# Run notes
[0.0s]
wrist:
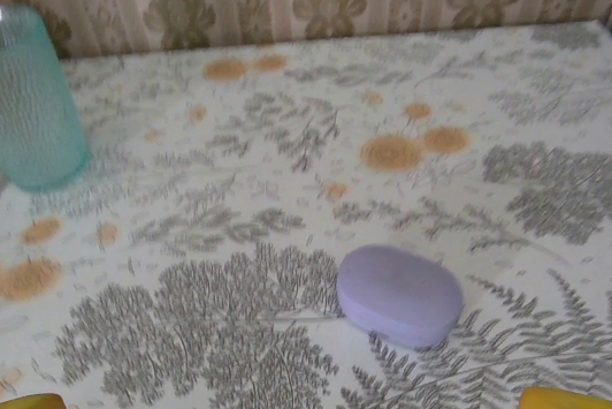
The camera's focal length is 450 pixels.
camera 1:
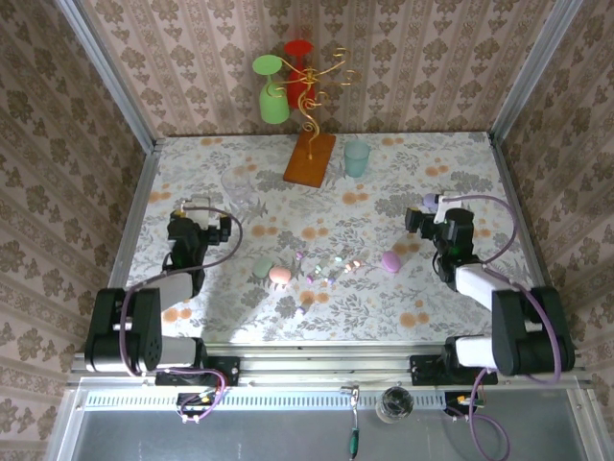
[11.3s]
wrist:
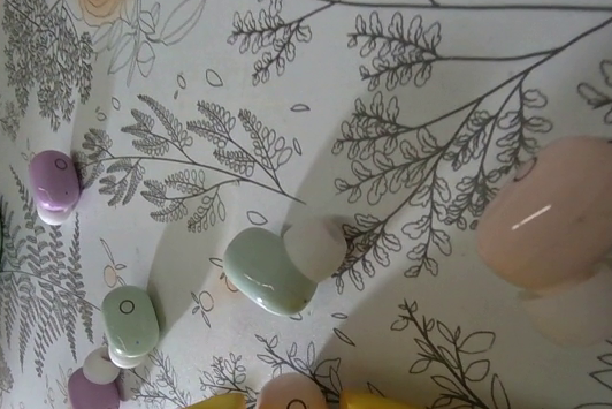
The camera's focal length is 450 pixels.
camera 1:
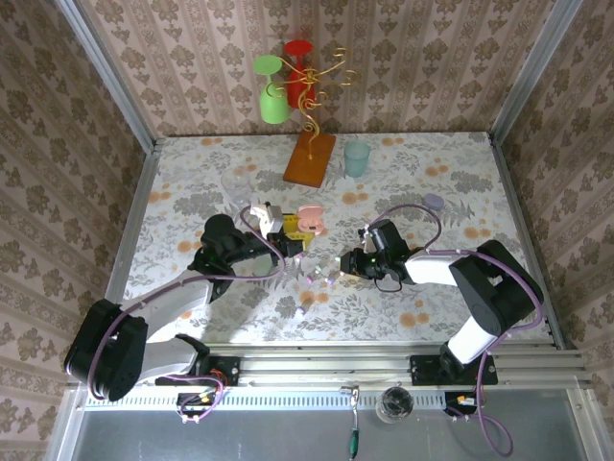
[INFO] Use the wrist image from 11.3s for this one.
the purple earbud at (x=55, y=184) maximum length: 2.7 cm
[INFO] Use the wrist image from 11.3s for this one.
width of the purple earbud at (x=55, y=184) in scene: 1.5 cm
